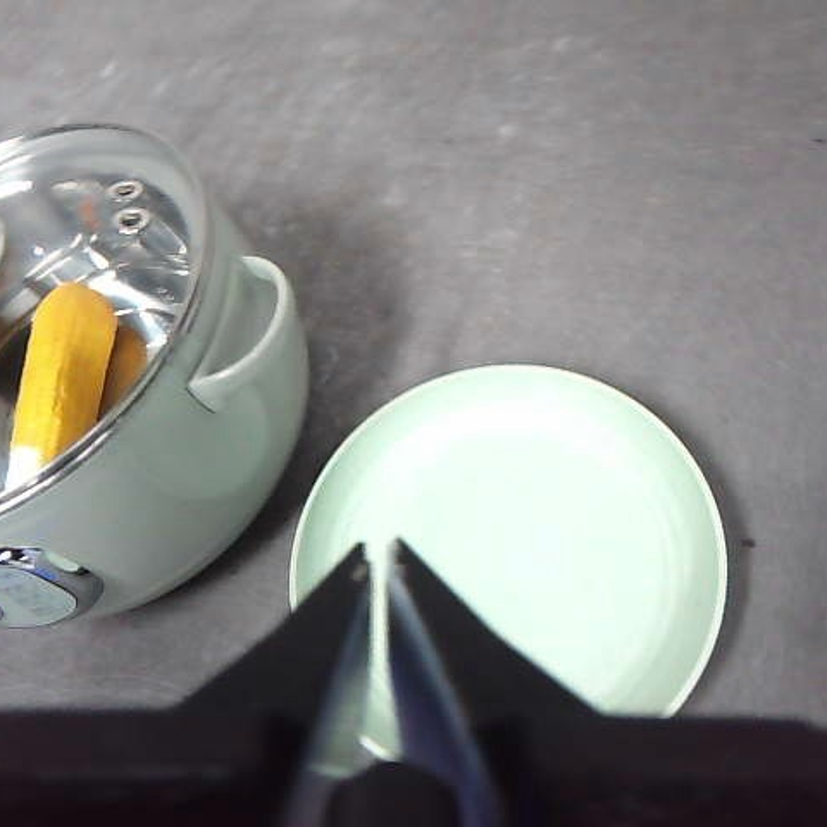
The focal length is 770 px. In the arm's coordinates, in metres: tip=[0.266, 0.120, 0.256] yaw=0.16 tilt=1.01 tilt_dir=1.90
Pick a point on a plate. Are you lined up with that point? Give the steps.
Plate: pixel (552, 500)
Spot straight below the gripper: (529, 796)
Offset right in the image: about 0.027 m
Offset up in the image: about 0.129 m
Image right, in the arm's axes = (cos(yaw), sin(yaw)) = (cos(0.16), sin(0.16)) = (0.987, 0.159)
Image up, in the arm's axes = (-sin(yaw), cos(yaw)) = (-0.159, 0.987)
Move = offset right * image right + offset up * image up = 0.027 * (0.987, 0.159) + 0.129 * (-0.159, 0.987) = (0.006, 0.132) m
Goal = tip + move = (0.266, 0.120) + (0.006, 0.132) = (0.272, 0.252) m
Length of the move = sqrt(0.006^2 + 0.132^2) = 0.132 m
Lined up (within 0.02 m)? 0.132 >= 0.02, so no
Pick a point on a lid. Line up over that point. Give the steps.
Lid: pixel (93, 205)
Spot straight below the gripper: (529, 796)
Offset right in the image: about -0.190 m
Offset up in the image: about 0.278 m
Image right, in the arm's axes = (cos(yaw), sin(yaw)) = (cos(0.16), sin(0.16)) = (0.987, 0.159)
Image up, in the arm's axes = (-sin(yaw), cos(yaw)) = (-0.159, 0.987)
Move = offset right * image right + offset up * image up = -0.190 * (0.987, 0.159) + 0.278 * (-0.159, 0.987) = (-0.232, 0.244) m
Goal = tip + move = (0.266, 0.120) + (-0.232, 0.244) = (0.034, 0.364) m
Length of the move = sqrt((-0.232)^2 + 0.244^2) = 0.337 m
Lined up already (within 0.02 m)? 0.337 >= 0.02, so no
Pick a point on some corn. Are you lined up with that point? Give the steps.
Corn: pixel (74, 326)
Spot straight below the gripper: (529, 796)
Offset right in the image: about -0.216 m
Offset up in the image: about 0.231 m
Image right, in the arm's axes = (cos(yaw), sin(yaw)) = (cos(0.16), sin(0.16)) = (0.987, 0.159)
Image up, in the arm's axes = (-sin(yaw), cos(yaw)) = (-0.159, 0.987)
Move = offset right * image right + offset up * image up = -0.216 * (0.987, 0.159) + 0.231 * (-0.159, 0.987) = (-0.250, 0.194) m
Goal = tip + move = (0.266, 0.120) + (-0.250, 0.194) = (0.016, 0.314) m
Length of the move = sqrt((-0.250)^2 + 0.194^2) = 0.316 m
Lined up (within 0.02 m)? 0.316 >= 0.02, so no
